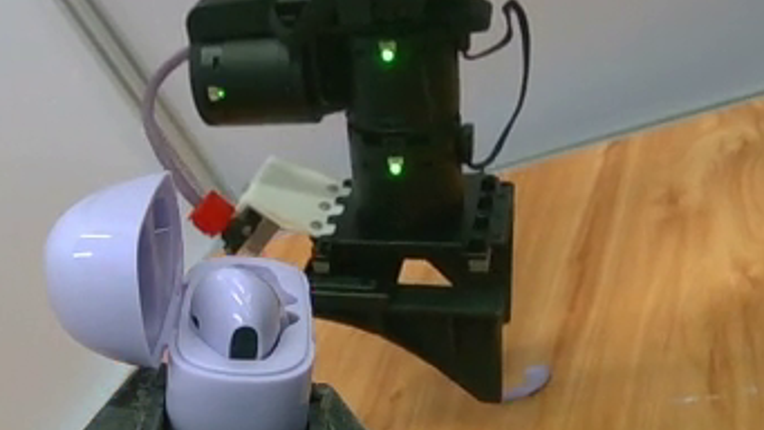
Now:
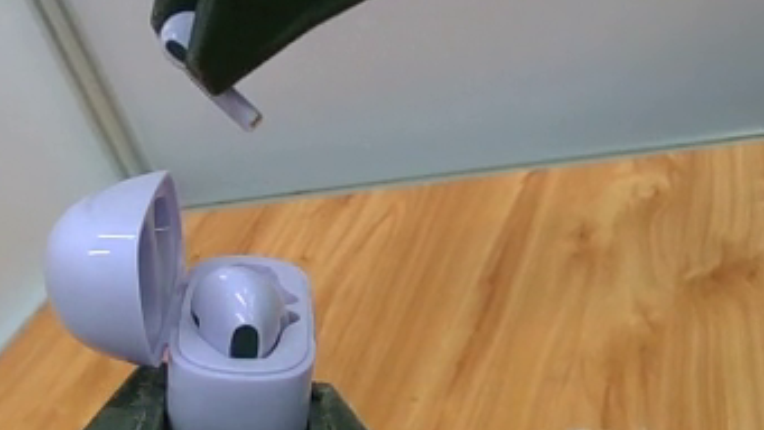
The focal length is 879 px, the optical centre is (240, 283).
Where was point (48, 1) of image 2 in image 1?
[116, 53]
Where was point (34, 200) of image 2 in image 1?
hidden
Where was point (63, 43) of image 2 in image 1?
[136, 91]
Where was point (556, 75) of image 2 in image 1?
[625, 40]
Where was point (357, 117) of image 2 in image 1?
hidden
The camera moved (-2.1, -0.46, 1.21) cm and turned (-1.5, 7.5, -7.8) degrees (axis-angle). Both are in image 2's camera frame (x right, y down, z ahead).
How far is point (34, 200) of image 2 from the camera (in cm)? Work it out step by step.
In image 1: hidden, so can't triangulate
Depth ≈ 91.1 cm
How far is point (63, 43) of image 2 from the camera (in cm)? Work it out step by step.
In image 1: (136, 91)
Lens distortion: small
Corrected for the turn = (136, 91) rotated by (1.5, -7.5, 7.8) degrees = (46, 41)
Parallax in x = 46 - 63 = -17 px
Pixels from centre = 46 - 240 = -194 px
Depth = (focal length × move right - pixels from centre × move ahead) / parallax = (879 × (-2.1) - (-194) × 1.21) / (-17) = (-1845.9 - (-234.74)) / (-17) = -1611.16 / (-17) = 94.8 cm
